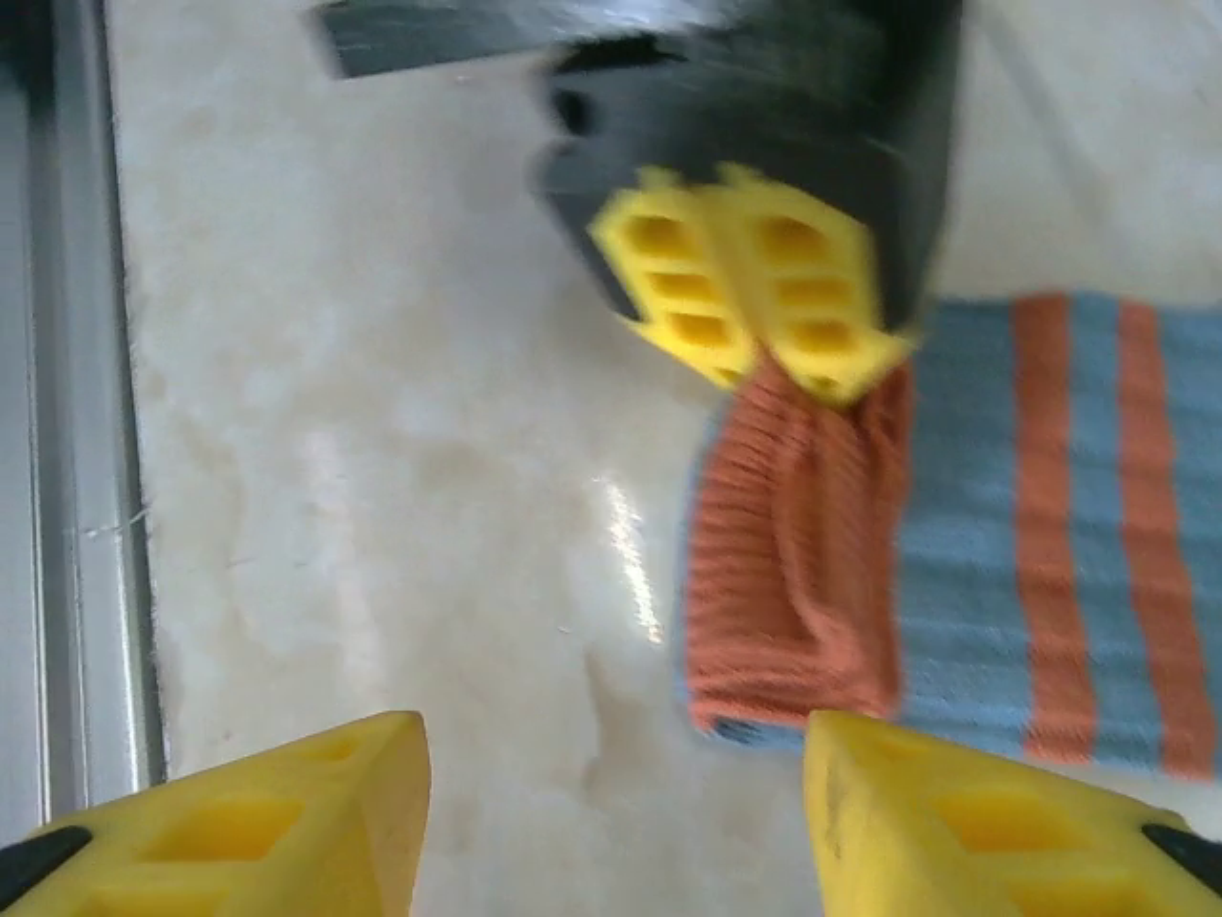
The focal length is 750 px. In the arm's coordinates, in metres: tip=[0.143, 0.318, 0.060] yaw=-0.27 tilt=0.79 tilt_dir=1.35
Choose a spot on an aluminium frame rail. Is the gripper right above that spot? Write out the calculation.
Aluminium frame rail: pixel (67, 383)
Spot straight below the gripper: (628, 742)
Error right in the picture ~ -0.126 m
Error up in the picture ~ 0.075 m
Picture right, in the arm's axes = (cos(yaw), sin(yaw)) = (cos(-0.27), sin(-0.27)) = (0.964, -0.267)
Picture up, in the arm's axes = (-sin(yaw), cos(yaw)) = (0.267, 0.964)
Move = error right * picture right + error up * picture up = -0.126 * (0.964, -0.267) + 0.075 * (0.267, 0.964) = (-0.101, 0.106) m
Goal = tip + move = (0.143, 0.318) + (-0.101, 0.106) = (0.042, 0.424) m
Distance to move = sqrt((-0.101)**2 + 0.106**2) = 0.146 m
Lined up (within 0.02 m)? 0.146 >= 0.02, so no
